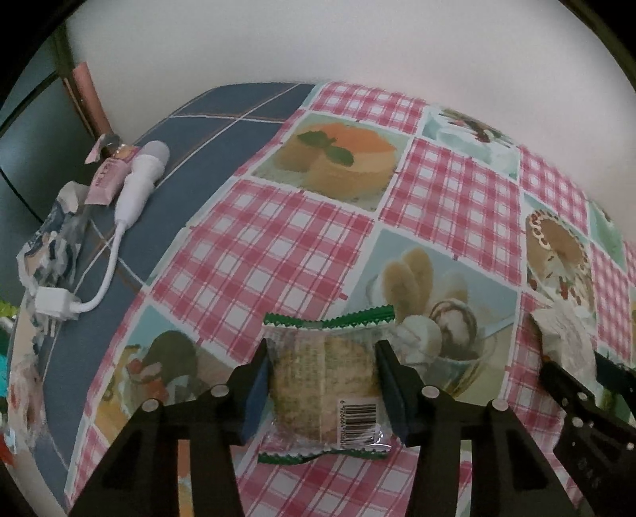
Can you see whether the surface at (433,92) or the surface at (266,482) is farther from the camera?
Answer: the surface at (433,92)
Compute the norm of the vector from the surface at (266,482) to the surface at (254,105). (in cm)
Answer: approximately 40.7 cm
Measure how far the surface at (367,482) and the surface at (433,92) are from each other. (in cm)
Answer: approximately 41.6 cm
